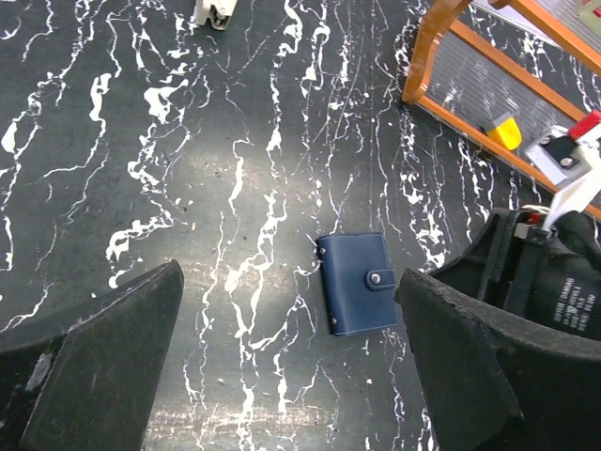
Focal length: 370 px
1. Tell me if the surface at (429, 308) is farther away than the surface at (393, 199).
no
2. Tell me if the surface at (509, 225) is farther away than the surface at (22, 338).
yes
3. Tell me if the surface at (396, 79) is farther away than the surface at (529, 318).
yes
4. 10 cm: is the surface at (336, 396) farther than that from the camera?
yes
